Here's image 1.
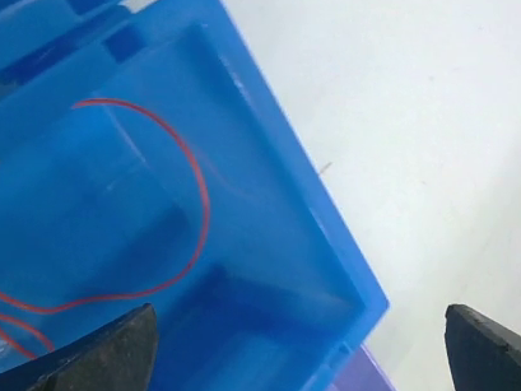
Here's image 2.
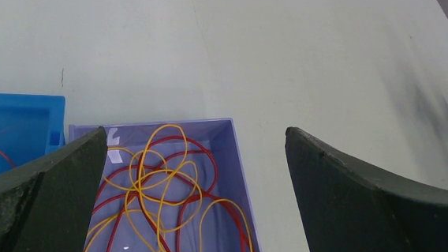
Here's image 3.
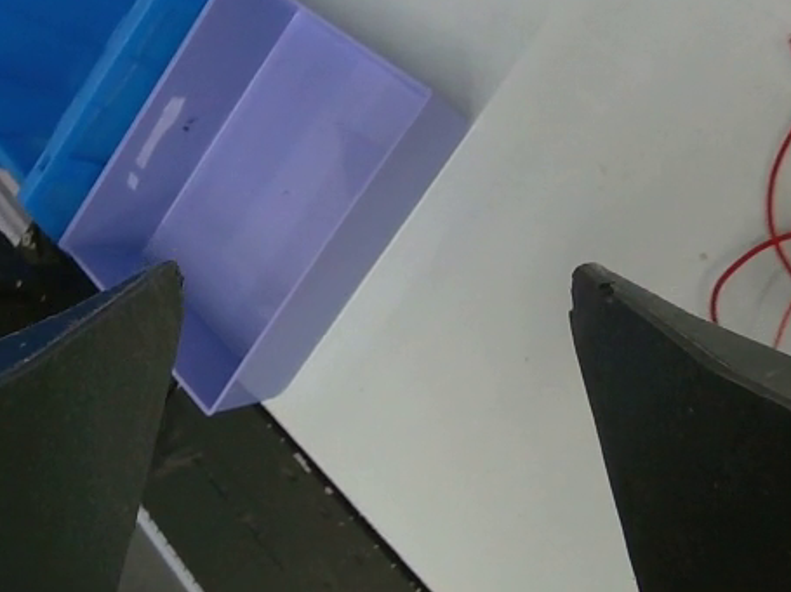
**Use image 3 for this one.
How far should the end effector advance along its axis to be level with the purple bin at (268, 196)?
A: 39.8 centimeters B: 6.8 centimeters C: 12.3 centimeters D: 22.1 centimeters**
D: 22.1 centimeters

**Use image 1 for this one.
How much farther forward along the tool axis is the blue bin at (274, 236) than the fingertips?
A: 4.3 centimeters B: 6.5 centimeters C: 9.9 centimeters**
B: 6.5 centimeters

